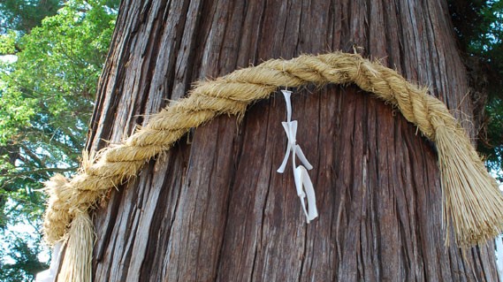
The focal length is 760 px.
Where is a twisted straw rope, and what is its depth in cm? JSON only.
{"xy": [263, 80], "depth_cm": 247.3}
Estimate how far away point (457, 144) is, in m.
2.538
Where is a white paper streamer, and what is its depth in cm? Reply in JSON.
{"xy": [298, 170], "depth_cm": 236.3}
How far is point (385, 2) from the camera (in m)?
2.797
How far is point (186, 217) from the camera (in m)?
2.380
